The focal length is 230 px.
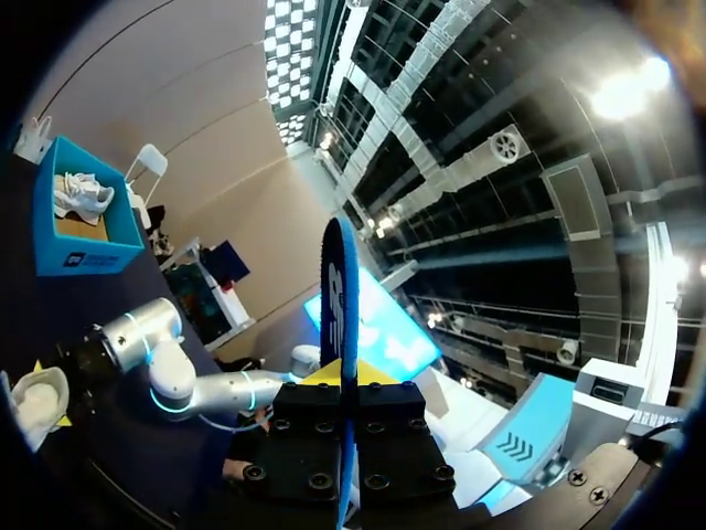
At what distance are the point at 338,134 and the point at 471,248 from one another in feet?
14.72

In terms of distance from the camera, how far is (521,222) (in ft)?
10.77

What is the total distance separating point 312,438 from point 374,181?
21.137ft

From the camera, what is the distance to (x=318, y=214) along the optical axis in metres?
2.37

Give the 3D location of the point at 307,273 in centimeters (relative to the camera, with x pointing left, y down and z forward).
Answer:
(42.1, 2.9, 223.2)

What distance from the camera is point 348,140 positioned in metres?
5.44

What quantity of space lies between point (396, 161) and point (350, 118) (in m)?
1.58

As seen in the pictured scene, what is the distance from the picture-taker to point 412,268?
670.1 centimetres

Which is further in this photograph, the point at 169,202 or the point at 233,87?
the point at 169,202

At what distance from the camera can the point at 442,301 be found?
645.0 cm

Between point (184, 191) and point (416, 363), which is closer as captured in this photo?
point (416, 363)

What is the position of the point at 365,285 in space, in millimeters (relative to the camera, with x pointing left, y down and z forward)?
(-125, 127, 1969)

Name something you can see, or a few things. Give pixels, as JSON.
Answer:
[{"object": "high ducted ceiling", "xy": [474, 145]}, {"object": "flat blue foam insole", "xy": [340, 332]}]

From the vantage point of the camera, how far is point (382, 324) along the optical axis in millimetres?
1749

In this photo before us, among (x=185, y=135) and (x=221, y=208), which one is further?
(x=221, y=208)

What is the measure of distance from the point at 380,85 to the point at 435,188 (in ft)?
7.66

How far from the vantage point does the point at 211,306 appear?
1497 mm

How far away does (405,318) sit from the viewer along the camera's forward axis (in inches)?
68.37
